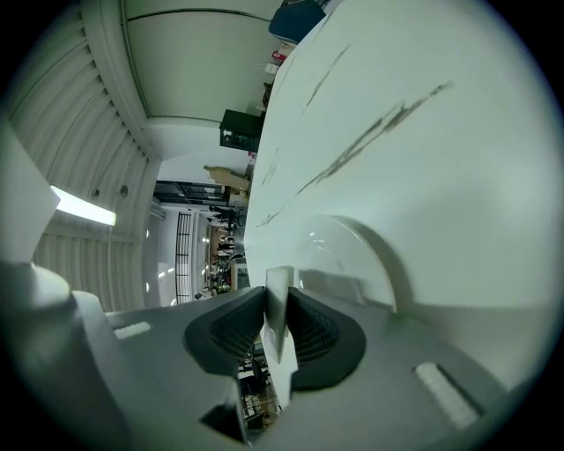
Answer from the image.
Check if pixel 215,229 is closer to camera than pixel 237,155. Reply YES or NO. NO
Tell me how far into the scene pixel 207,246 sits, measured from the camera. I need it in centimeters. 719 cm
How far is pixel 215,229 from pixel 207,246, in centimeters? 109 cm
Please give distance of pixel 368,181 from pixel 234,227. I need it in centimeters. 671 cm
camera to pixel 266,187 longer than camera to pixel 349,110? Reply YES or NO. YES
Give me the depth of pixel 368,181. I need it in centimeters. 8 cm
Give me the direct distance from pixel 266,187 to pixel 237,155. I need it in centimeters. 319 cm
